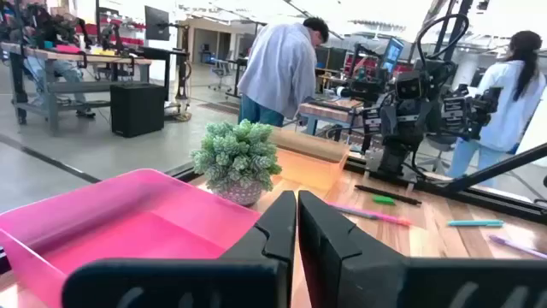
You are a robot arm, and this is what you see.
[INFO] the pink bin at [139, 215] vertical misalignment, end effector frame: Down: 16.8 centimeters.
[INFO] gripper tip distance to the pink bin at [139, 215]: 37.8 centimeters.
